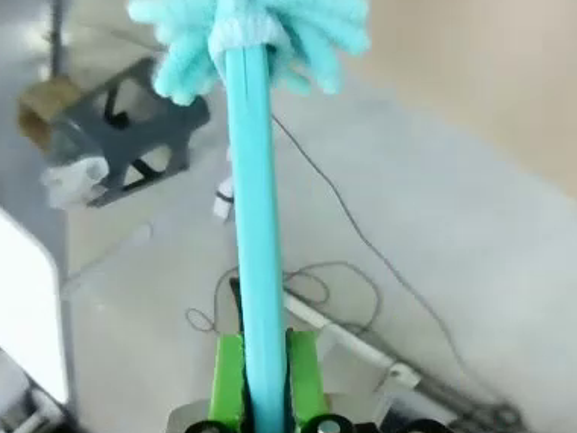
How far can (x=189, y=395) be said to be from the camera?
107.68 inches

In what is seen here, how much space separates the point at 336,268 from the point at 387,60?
1373 mm

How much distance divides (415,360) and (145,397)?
186.0 cm

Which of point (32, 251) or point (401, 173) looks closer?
point (32, 251)

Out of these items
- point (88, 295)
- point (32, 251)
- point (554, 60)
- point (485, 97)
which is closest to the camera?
point (554, 60)

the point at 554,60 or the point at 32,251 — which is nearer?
the point at 554,60

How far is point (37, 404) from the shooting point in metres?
4.390

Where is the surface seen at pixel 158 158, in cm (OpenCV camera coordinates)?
(-45.3, -20.3, 189.0)

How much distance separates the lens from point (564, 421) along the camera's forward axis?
5.214 feet

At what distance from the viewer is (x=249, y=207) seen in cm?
12.3

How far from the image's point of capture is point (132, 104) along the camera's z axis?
1.925m

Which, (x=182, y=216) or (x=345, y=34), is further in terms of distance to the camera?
(x=182, y=216)

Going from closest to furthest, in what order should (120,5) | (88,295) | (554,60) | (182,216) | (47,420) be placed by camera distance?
(554,60) < (120,5) < (182,216) < (88,295) < (47,420)

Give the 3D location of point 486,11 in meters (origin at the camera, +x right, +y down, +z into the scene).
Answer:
(0.162, -0.162, 0.404)

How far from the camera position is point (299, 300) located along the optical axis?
1932 mm

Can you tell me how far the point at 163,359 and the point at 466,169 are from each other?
188.3 centimetres

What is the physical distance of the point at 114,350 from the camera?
294.8cm

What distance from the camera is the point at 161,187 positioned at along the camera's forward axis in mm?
2072

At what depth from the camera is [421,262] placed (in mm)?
1613

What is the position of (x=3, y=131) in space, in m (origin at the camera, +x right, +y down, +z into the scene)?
(-1.401, -0.422, 2.452)

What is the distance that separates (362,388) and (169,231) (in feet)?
3.171

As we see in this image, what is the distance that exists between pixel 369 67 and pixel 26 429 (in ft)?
15.690

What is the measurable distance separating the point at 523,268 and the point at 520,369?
1.246 feet
